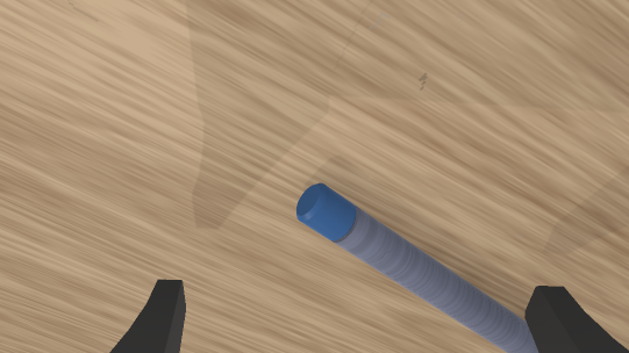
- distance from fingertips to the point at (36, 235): 3 in
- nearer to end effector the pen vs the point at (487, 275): The pen
